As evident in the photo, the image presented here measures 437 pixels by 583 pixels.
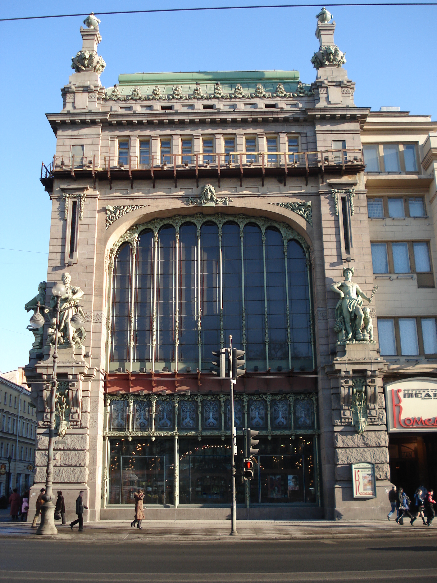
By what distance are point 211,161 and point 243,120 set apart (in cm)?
313

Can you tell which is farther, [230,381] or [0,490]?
[0,490]

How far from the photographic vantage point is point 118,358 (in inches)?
1289

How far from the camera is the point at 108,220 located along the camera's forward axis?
1335 inches

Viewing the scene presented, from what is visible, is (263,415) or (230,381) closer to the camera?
(230,381)

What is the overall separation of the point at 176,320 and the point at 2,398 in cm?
4364

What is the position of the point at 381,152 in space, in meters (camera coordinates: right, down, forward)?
(10.10, -8.63, 36.31)

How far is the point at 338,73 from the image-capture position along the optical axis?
35.9m

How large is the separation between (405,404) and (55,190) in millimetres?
22919

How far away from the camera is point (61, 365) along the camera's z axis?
30.3 m

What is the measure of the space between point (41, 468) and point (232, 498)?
11.0 metres

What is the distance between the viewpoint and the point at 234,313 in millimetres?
33252

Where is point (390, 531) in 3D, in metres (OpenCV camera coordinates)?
(6.90, 9.63, 23.45)

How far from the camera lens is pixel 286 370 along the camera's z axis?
31945 millimetres

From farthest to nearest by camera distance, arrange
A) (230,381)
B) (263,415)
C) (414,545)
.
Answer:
(263,415)
(230,381)
(414,545)

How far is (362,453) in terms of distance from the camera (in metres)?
29.1

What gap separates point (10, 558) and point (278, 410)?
729 inches

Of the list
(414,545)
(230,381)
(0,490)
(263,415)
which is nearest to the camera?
(414,545)

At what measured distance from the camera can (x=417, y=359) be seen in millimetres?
32354

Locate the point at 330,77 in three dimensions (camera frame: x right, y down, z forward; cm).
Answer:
(684, -1305, 3567)

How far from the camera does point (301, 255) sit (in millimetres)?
34188

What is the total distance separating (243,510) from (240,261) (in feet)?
44.5
